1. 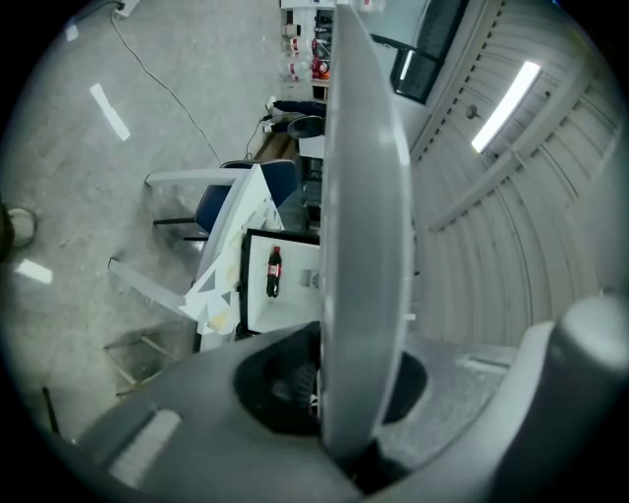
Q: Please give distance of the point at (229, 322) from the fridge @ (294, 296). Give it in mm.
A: 368 mm
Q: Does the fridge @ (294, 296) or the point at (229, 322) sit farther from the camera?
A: the fridge @ (294, 296)
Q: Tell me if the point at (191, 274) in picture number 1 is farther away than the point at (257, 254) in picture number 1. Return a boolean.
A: true
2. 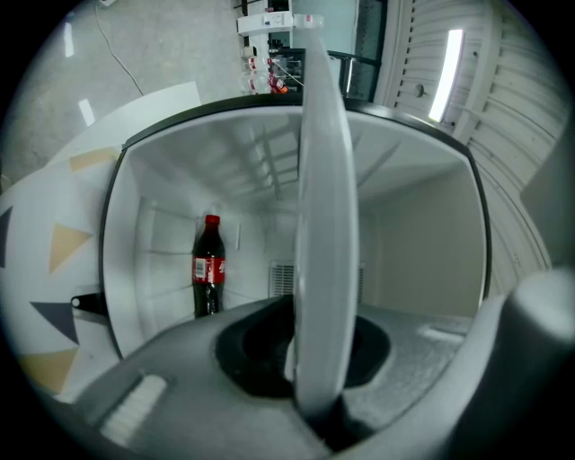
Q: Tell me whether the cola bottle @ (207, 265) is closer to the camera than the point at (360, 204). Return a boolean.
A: true
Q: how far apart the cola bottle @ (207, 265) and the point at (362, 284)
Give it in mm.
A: 335 mm
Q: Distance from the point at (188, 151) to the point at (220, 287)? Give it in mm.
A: 242 mm
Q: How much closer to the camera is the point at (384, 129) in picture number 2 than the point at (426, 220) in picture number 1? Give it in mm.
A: 2352 mm
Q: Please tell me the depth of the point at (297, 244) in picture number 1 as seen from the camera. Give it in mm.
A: 539 mm
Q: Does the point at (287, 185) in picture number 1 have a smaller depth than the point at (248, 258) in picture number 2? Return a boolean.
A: false
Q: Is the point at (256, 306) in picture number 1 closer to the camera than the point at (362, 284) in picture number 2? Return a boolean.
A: false
